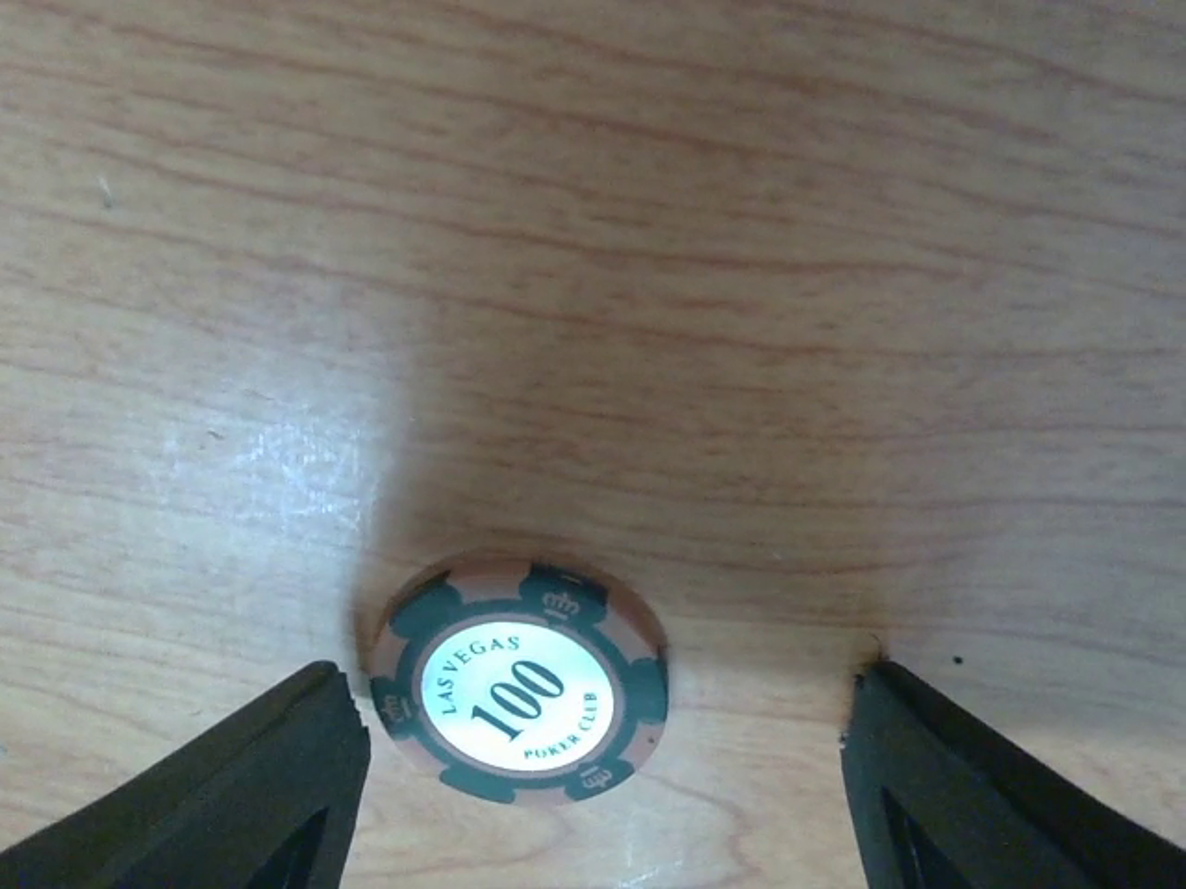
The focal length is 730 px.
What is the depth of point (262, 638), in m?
0.099
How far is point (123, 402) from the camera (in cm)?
8.6
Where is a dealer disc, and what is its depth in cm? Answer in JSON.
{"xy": [521, 667], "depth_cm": 9.3}
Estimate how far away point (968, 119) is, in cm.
6.8
